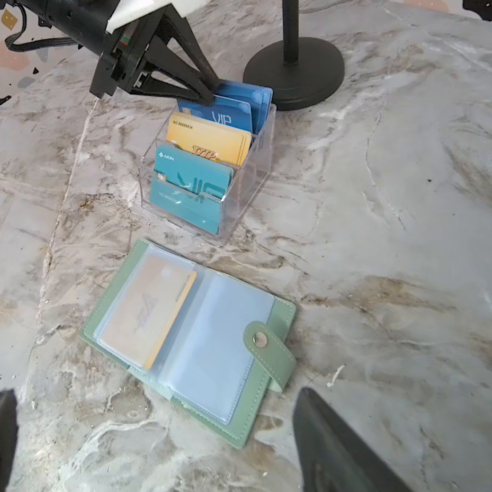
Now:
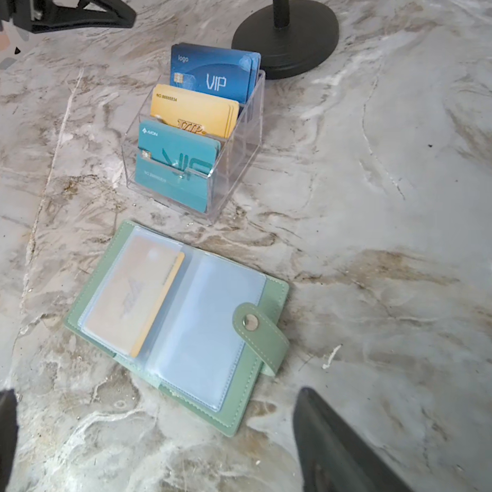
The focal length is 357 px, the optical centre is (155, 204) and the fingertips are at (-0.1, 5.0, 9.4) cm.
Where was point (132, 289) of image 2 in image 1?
[146, 304]
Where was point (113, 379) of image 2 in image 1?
[126, 390]
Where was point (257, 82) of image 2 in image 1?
[268, 115]
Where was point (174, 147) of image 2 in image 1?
[189, 171]
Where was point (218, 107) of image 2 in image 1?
[231, 136]
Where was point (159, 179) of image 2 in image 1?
[173, 200]
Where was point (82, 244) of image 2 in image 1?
[97, 259]
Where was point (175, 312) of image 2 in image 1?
[187, 328]
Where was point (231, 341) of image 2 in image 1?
[241, 357]
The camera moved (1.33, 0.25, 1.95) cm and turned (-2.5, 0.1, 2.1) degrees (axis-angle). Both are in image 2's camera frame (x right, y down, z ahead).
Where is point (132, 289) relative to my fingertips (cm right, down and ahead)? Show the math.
Match in image 1: (146, 304)
Lens distortion: small
With the camera's turn undone = (146, 304) rotated by (2.5, -0.1, -2.1) degrees = (149, 288)
Parallax in x = 149 − 132 = 17 px
Pixels from centre = 149 − 155 = -6 px
Depth = (focal length × move right − pixels from centre × move ahead) / parallax = (357 × 1.33 − (-6) × 1.95) / 17 = (474.81 − (-11.7)) / 17 = 486.51 / 17 = 28.6 cm
Right of the camera ≈ -1.9 cm
Down from the camera ≈ 6.4 cm
From the fingertips = (right, down, depth) − fingertips = (-1.9, 6.4, 28.6) − (-0.1, 5.0, 9.4) = (-1.8, 1.4, 19.2) cm
Would closing now pinch that exact spot? no
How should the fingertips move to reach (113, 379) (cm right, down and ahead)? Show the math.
Match in image 1: (126, 390)
Lens distortion: small
With the camera's turn undone = (126, 390) rotated by (2.5, -0.1, -2.1) degrees = (132, 372)
Parallax in x = 132 − 113 = 19 px
Pixels from centre = 132 − 155 = -23 px
Depth = (focal length × move right − pixels from centre × move ahead) / parallax = (357 × 1.33 − (-23) × 1.95) / 19 = (474.81 − (-44.85)) / 19 = 519.66 / 19 = 27.4 cm
Right of the camera ≈ -3.2 cm
Down from the camera ≈ 12.6 cm
From the fingertips = (right, down, depth) − fingertips = (-3.2, 12.6, 27.4) − (-0.1, 5.0, 9.4) = (-3.1, 7.6, 18.0) cm
Would closing now pinch that exact spot? no
